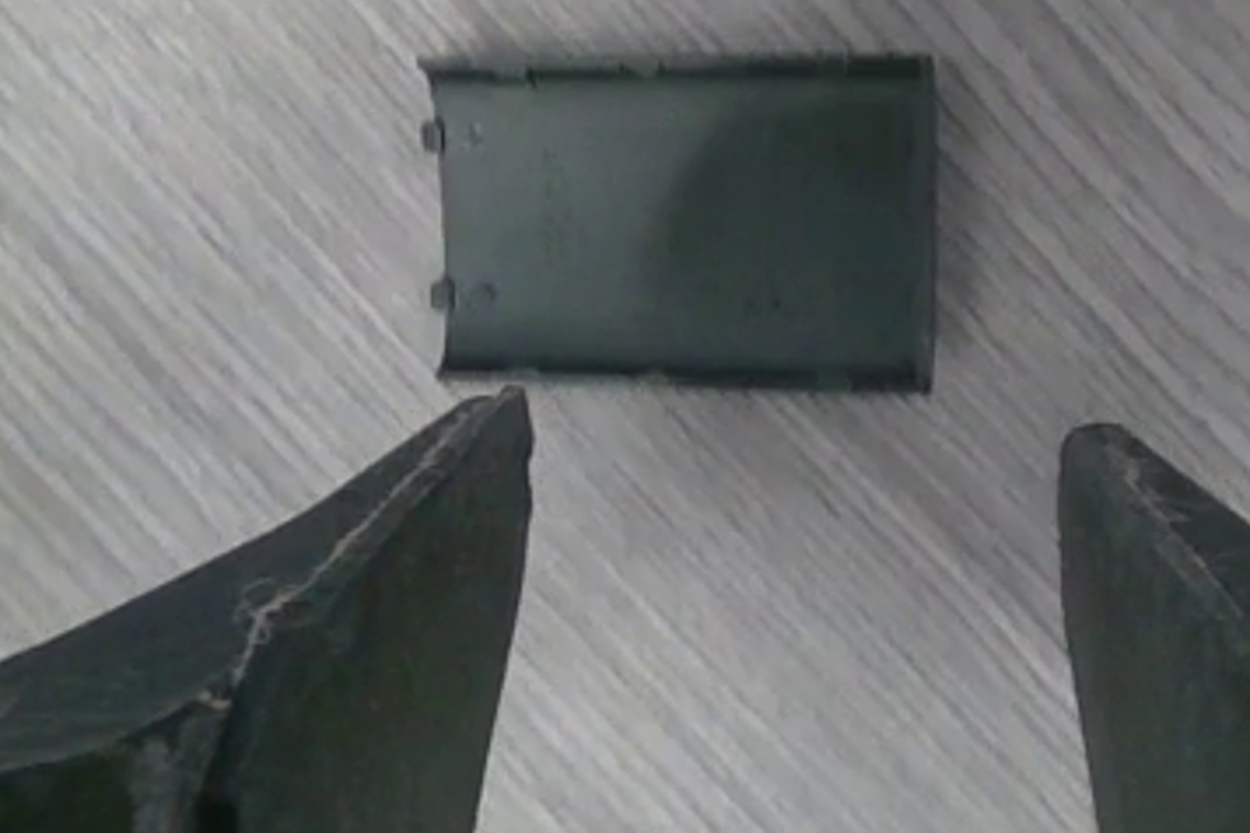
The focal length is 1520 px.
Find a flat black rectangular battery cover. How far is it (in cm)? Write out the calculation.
Position in the image: (691, 218)
Opposite edges: (442, 222), (936, 222)
Span in the image = 936 - 442 = 494 px
True span: about 6.1 cm
Distance from the camera = focal length * true span / span in the image = 1520 * 6.1 / 494 = 18.8 cm
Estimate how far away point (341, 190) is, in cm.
19.1
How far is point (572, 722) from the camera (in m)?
0.198
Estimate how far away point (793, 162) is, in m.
0.177
